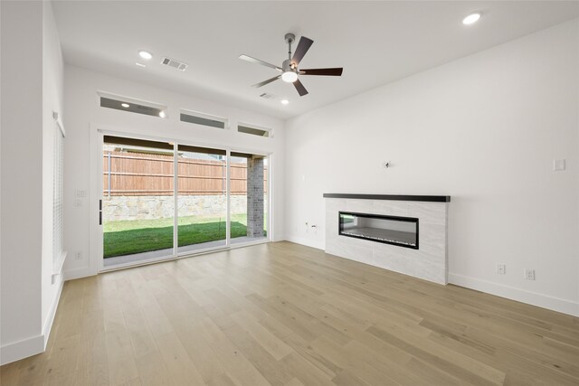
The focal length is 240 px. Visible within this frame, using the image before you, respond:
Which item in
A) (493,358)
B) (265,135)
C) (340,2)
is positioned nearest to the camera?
(493,358)

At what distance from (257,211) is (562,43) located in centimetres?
552

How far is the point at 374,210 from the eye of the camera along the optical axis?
4133 mm

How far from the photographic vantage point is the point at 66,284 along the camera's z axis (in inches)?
129

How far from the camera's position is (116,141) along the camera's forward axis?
3994 mm

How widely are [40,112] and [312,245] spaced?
472cm

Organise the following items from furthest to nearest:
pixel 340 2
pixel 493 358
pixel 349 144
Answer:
1. pixel 349 144
2. pixel 340 2
3. pixel 493 358

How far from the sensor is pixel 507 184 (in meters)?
2.95

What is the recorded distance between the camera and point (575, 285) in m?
2.52

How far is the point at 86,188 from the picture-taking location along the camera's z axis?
3574 mm

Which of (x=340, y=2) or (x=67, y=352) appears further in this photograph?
(x=340, y=2)

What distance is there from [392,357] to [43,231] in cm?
306

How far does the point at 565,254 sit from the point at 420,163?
6.18ft

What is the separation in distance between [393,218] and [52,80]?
467cm

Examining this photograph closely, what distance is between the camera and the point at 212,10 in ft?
8.04

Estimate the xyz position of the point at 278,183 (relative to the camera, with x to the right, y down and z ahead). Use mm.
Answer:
(-289, -254, 6035)

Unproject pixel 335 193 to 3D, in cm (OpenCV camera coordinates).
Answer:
(96, 0, 497)

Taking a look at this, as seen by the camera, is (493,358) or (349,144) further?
(349,144)

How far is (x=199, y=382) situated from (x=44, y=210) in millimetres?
1945

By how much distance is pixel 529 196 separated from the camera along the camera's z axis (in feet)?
9.17

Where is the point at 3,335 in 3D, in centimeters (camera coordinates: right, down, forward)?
(-215, 107, 177)

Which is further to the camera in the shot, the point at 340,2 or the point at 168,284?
the point at 168,284

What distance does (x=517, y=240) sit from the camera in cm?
288
